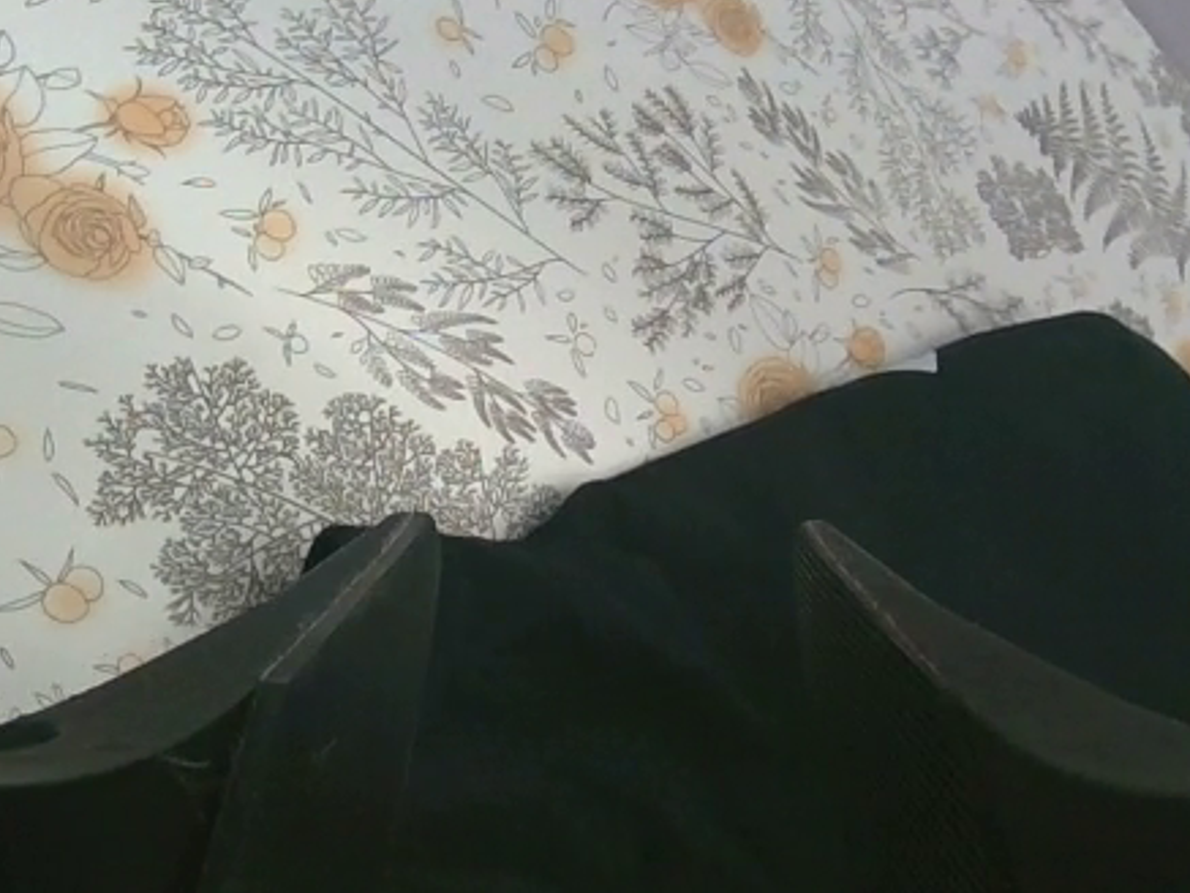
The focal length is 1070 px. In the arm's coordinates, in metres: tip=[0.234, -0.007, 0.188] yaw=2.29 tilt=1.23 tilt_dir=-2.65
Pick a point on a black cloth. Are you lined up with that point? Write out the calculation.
Black cloth: at (616, 883)
Where the gripper would land if lowered straight down: (265, 631)
Gap right in the image ≈ 0.113 m
Gap up in the image ≈ -0.070 m
Image right, in the arm's axes = (cos(yaw), sin(yaw)) = (cos(2.29), sin(2.29)) = (-0.659, 0.752)
Image up, in the arm's axes = (-sin(yaw), cos(yaw)) = (-0.752, -0.659)
Move = gap right × image right + gap up × image up = 0.113 × (-0.659, 0.752) + (-0.070) × (-0.752, -0.659) = (-0.022, 0.131) m
Goal = tip + move = (0.234, -0.007) + (-0.022, 0.131) = (0.212, 0.124) m
Distance to move = √((-0.022)² + 0.131²) = 0.133 m
Lined up (within 0.02 m)? 0.133 ≥ 0.02, so no
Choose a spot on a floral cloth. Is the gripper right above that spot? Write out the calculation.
Floral cloth: at (300, 140)
Where the gripper would land if lowered straight down: (265, 631)
Gap right in the image ≈ -0.005 m, ignoring height (the point only appears right of the landing spot because of the viewpoint)
Gap up in the image ≈ 0.147 m
Image right, in the arm's axes = (cos(yaw), sin(yaw)) = (cos(2.29), sin(2.29)) = (-0.659, 0.752)
Image up, in the arm's axes = (-sin(yaw), cos(yaw)) = (-0.752, -0.659)
Move = gap right × image right + gap up × image up = -0.005 × (-0.659, 0.752) + 0.147 × (-0.752, -0.659) = (-0.107, -0.101) m
Goal = tip + move = (0.234, -0.007) + (-0.107, -0.101) = (0.127, -0.108) m
Distance to move = √((-0.107)² + (-0.101)²) = 0.147 m
Lined up (within 0.02 m)? 0.147 ≥ 0.02, so no
